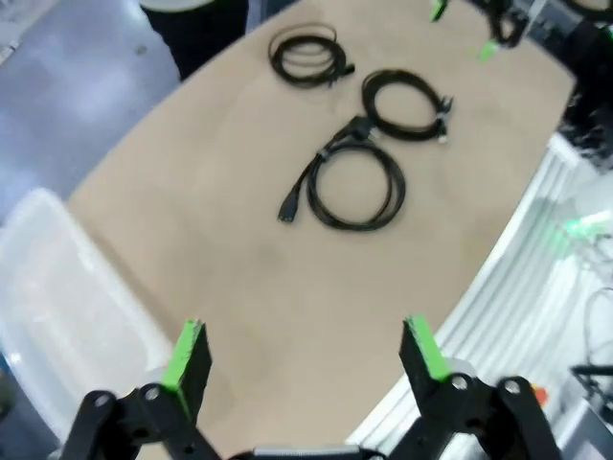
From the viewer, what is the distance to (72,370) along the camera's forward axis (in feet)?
1.41

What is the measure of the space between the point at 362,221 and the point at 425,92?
0.28 m

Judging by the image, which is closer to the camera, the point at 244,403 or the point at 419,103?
the point at 244,403

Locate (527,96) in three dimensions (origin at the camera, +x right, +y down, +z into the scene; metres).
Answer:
(0.470, -0.296, 0.588)

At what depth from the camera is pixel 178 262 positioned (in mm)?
493

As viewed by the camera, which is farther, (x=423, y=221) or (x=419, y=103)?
(x=419, y=103)

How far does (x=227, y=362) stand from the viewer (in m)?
0.46

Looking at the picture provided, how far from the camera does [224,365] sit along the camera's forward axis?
45.7 centimetres

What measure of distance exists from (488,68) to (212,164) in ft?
1.93

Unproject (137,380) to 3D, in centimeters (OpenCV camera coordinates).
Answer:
(-24.7, 21.3, 44.0)

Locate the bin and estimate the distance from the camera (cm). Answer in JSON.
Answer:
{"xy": [57, 317], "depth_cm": 45.4}

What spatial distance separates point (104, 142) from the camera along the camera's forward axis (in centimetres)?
154.9

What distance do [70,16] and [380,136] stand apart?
2.74m

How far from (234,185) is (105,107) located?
62.30 inches

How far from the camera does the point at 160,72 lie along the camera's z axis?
163.5 cm

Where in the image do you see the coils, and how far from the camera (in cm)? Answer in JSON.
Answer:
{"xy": [354, 187], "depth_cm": 52.5}

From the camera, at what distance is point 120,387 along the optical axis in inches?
17.15

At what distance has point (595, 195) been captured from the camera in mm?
602

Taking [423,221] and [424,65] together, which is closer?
[423,221]
